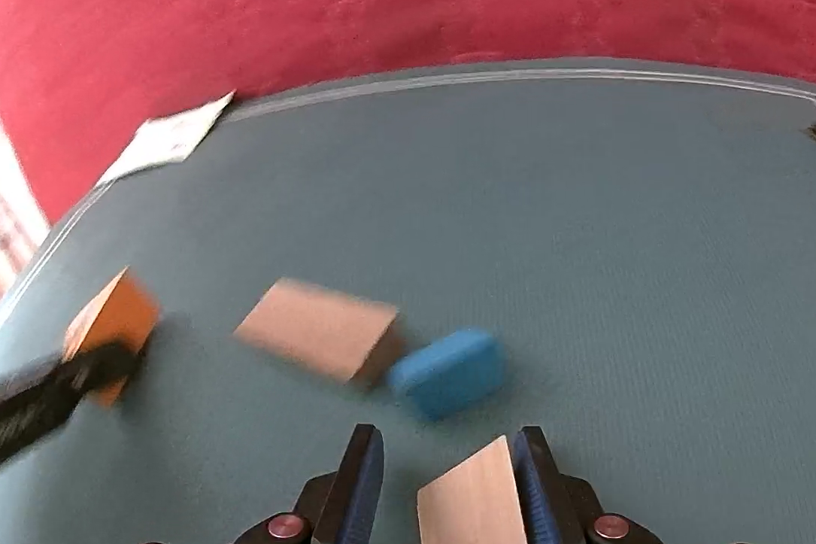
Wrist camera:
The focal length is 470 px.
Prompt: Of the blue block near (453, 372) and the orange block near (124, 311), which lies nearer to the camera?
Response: the blue block

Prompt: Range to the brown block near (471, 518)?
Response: 0.101m

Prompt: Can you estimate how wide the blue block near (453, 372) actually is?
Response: 0.031m

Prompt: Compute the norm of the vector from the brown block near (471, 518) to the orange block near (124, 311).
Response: 0.175m

